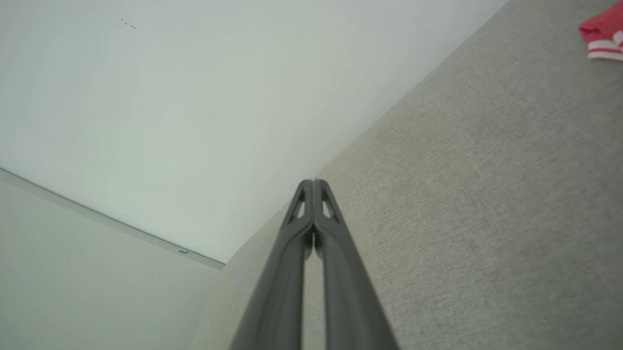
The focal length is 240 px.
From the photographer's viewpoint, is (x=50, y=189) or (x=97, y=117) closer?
(x=97, y=117)

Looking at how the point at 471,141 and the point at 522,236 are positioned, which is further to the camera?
the point at 471,141

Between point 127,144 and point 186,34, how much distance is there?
0.413 metres

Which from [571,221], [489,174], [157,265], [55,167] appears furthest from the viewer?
[157,265]

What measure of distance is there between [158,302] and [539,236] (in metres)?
1.121

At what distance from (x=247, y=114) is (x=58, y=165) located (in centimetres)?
72.5

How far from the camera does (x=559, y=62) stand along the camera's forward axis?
0.193 meters

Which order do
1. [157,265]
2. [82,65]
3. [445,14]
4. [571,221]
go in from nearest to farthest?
[571,221]
[445,14]
[82,65]
[157,265]

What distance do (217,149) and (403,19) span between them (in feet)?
1.850

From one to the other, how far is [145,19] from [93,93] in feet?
0.917

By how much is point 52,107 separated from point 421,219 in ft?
3.169

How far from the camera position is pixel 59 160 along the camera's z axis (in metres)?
0.769

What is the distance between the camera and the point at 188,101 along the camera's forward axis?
24.19 inches

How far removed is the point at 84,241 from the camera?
0.825 m

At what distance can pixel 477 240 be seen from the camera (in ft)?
0.572

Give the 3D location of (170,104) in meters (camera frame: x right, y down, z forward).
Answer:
(-0.373, -0.186, 0.624)

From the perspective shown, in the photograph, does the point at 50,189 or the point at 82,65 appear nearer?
the point at 82,65

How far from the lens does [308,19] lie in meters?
0.484

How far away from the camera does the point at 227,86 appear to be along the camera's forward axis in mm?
582

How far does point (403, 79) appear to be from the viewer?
0.540 meters

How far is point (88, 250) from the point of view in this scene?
822 millimetres

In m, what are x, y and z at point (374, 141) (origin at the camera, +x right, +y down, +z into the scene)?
(0.099, -0.053, 0.382)

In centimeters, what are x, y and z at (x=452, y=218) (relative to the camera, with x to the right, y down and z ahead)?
(11.7, 3.6, 19.8)
